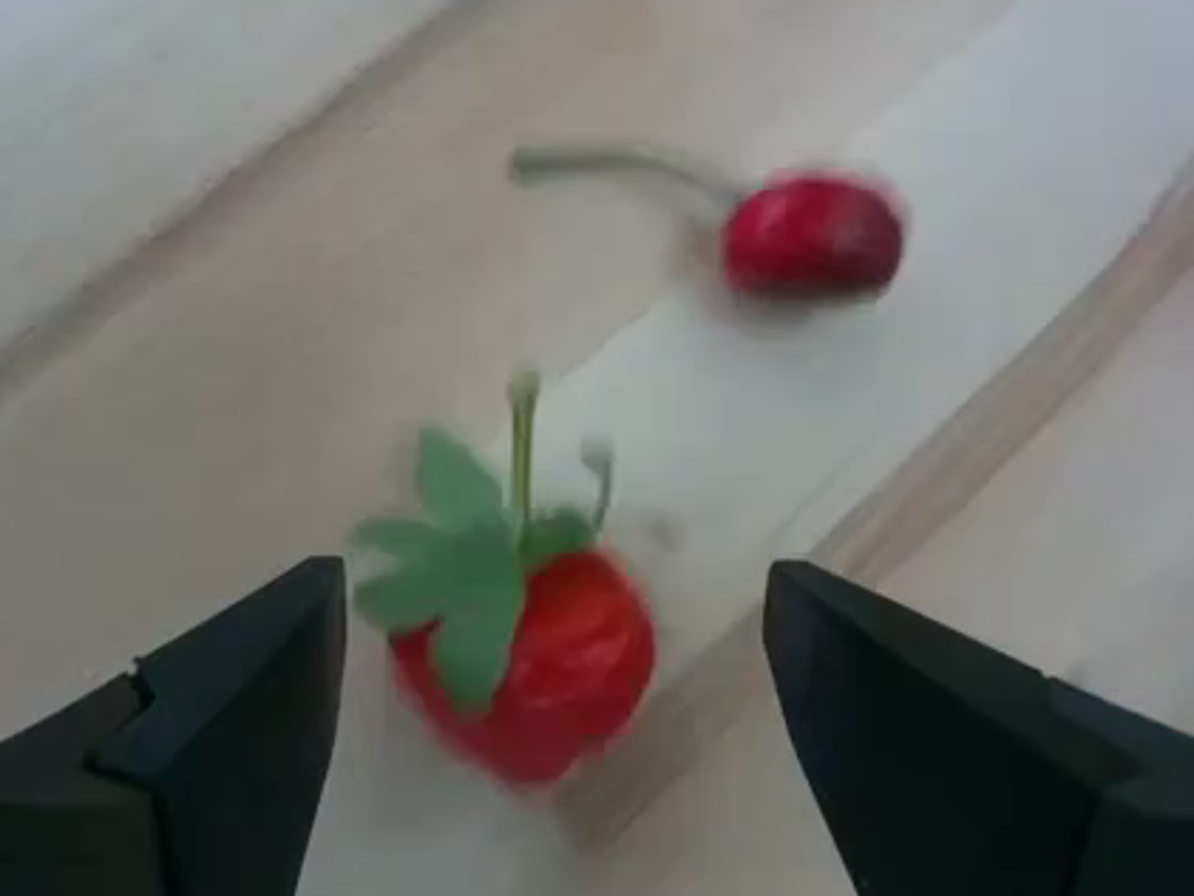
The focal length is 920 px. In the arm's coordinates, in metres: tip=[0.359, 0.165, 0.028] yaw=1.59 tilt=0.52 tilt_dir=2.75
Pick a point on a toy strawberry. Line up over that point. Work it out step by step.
Toy strawberry: pixel (503, 602)
Going straight down, the gripper lands at: (561, 600)
Gap right in the picture ≈ -0.008 m
Gap up in the picture ≈ -0.001 m
Picture right, in the arm's axes = (cos(yaw), sin(yaw)) = (cos(1.59), sin(1.59)) = (-0.019, 1.000)
Picture up, in the arm's axes = (-sin(yaw), cos(yaw)) = (-1.000, -0.019)
Move = gap right × picture right + gap up × picture up = -0.008 × (-0.019, 1.000) + (-0.001) × (-1.000, -0.019) = (0.001, -0.008) m
New position = tip + move = (0.359, 0.165) + (0.001, -0.008) = (0.360, 0.157) m
Length of the move = √(0.001² + (-0.008)²) = 0.008 m
Already lined up (within 0.02 m)? 0.008 < 0.02, so yes
